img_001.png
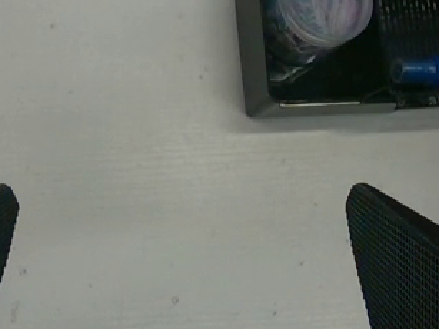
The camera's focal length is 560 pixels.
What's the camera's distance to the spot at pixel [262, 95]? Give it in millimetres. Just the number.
340
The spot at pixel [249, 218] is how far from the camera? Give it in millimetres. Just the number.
368
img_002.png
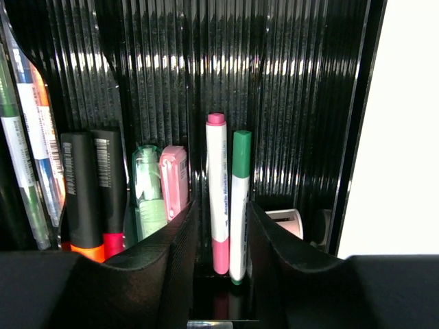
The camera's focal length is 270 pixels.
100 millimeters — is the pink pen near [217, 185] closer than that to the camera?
no
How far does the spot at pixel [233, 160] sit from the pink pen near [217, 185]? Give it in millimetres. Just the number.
20
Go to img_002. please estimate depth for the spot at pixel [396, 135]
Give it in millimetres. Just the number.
189
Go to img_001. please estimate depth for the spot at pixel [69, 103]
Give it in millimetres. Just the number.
349
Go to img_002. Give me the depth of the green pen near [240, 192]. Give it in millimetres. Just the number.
186
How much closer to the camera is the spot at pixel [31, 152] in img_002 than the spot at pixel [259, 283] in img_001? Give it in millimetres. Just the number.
182
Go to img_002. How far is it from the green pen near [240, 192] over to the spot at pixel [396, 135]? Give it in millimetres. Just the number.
117
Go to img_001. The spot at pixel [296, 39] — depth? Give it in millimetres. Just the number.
347
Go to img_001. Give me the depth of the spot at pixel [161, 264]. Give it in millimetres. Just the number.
351
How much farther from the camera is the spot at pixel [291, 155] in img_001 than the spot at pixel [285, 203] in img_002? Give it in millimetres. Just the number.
182
